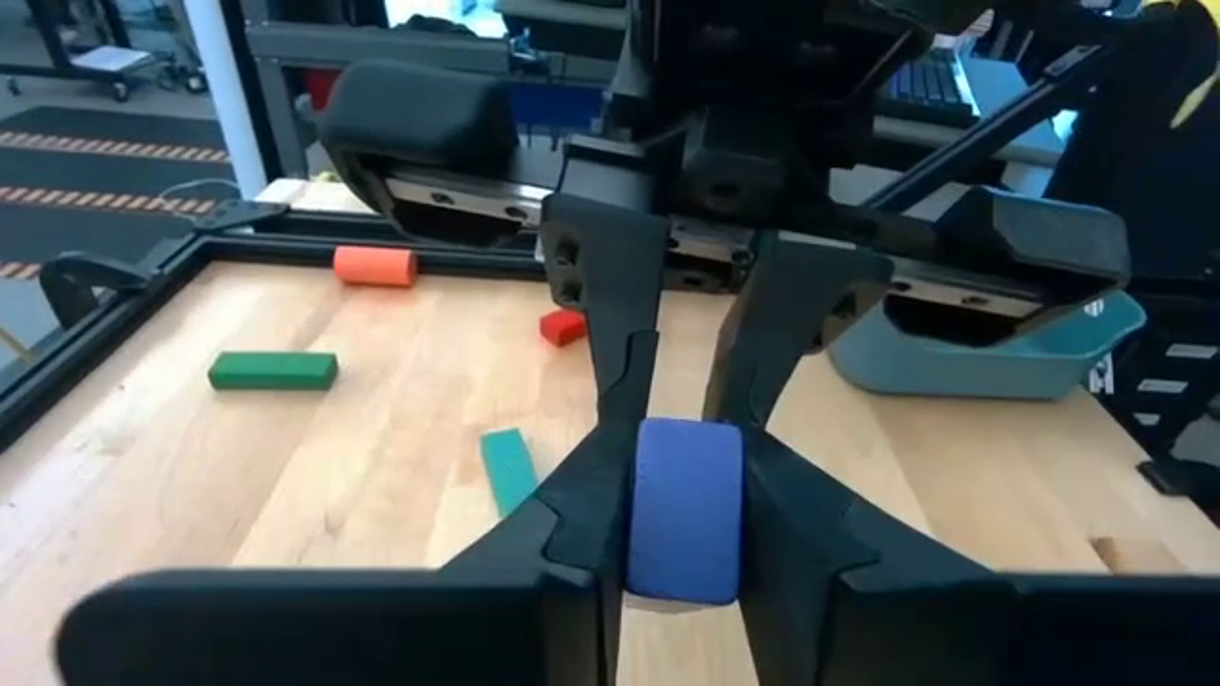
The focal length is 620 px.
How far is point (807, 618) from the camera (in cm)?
6.5
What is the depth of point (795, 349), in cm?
14.1
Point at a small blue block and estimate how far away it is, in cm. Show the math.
Location: (683, 545)
Endpoints: (682, 600), (690, 421)
Apparent size = √((690 − 682)² + (600 − 421)²) = 179 px
Real size ≈ 2.4 cm
Distance = focal length × real size ÷ apparent size = 620 × 2.4 ÷ 179 = 8.3 cm
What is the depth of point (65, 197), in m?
2.429
